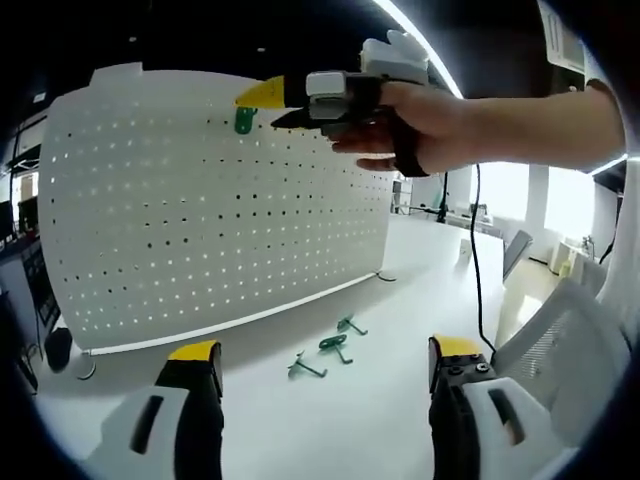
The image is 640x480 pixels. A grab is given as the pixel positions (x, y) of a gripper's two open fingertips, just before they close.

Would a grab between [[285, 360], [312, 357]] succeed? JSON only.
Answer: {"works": true}

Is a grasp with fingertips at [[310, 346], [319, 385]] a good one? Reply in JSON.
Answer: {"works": false, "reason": "slips"}

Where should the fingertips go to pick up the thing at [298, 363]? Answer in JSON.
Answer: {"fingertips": [[295, 347], [302, 387]]}

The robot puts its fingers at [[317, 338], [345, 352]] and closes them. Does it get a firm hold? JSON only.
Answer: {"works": true}

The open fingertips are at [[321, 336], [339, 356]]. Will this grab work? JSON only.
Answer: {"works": true}

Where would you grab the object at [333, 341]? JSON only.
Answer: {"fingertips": [[313, 349], [350, 339]]}

